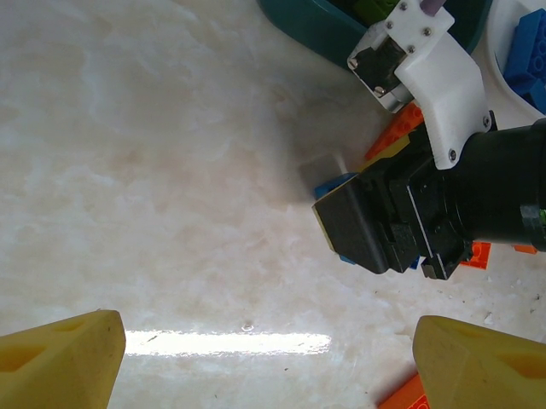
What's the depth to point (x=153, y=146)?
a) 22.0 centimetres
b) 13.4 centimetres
a

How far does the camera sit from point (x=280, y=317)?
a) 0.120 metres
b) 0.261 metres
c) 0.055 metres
b

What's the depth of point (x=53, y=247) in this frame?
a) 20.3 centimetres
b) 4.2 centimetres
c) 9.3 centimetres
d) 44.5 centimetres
a

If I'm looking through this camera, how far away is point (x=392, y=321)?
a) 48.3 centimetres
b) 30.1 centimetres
b

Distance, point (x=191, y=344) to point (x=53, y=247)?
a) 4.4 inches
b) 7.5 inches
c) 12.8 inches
a

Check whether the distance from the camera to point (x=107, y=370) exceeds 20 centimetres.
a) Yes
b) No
b

